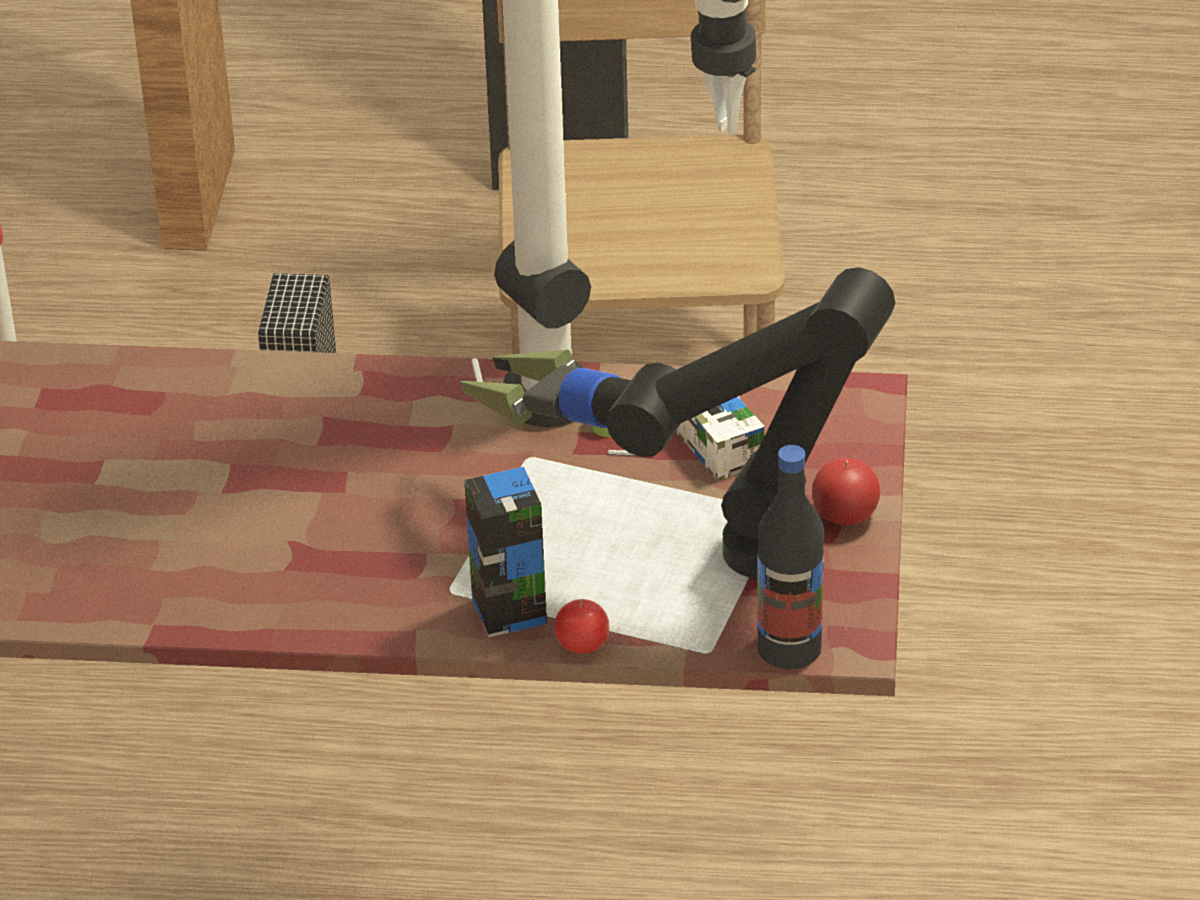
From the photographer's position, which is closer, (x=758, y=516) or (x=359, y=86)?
(x=758, y=516)

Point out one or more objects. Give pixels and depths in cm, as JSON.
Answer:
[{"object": "box", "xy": [506, 551], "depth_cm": 426.4}]

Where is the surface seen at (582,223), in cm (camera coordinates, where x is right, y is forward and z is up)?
(-2.7, 572.7, 35.6)

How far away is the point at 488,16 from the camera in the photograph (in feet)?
20.77

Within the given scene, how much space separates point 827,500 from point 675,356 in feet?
5.85

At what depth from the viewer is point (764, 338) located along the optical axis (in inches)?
163.81

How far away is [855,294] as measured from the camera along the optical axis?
4116 millimetres

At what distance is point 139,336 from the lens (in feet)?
20.60

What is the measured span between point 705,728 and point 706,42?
1.38 meters

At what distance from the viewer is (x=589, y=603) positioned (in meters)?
4.30

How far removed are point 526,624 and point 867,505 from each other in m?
0.45

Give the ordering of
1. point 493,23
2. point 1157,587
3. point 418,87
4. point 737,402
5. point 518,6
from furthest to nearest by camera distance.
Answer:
point 418,87
point 493,23
point 1157,587
point 737,402
point 518,6

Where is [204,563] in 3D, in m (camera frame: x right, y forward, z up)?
(-0.483, 4.457, -0.139)

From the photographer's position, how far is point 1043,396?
19.997ft

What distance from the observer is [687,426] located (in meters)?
4.58

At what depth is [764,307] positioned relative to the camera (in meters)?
5.61

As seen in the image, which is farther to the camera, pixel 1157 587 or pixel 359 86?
pixel 359 86

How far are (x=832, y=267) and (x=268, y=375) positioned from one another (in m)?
1.86
